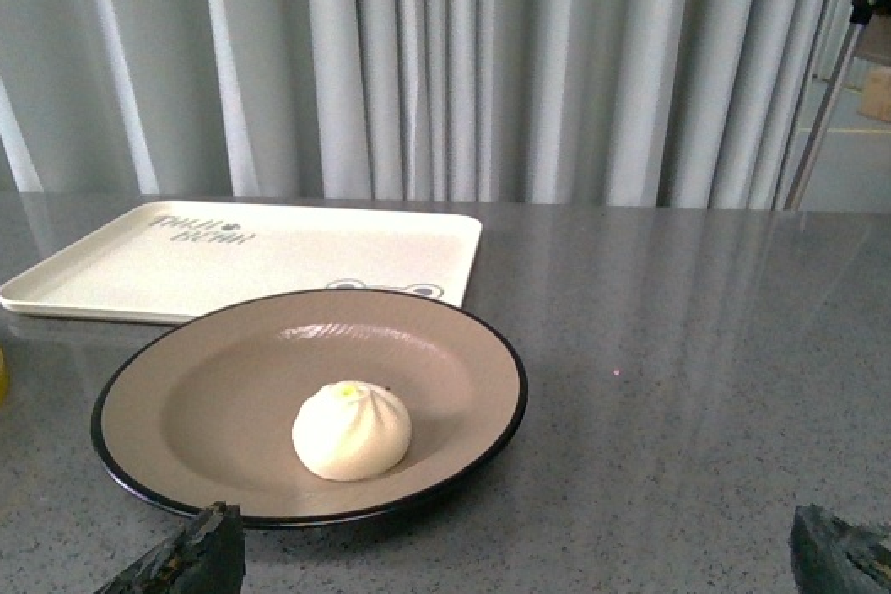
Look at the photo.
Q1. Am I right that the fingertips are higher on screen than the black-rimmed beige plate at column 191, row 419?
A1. no

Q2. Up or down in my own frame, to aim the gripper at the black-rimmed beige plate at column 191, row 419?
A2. down

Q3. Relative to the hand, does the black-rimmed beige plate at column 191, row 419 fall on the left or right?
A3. left

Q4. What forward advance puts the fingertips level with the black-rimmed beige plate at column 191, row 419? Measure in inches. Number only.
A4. 9.0

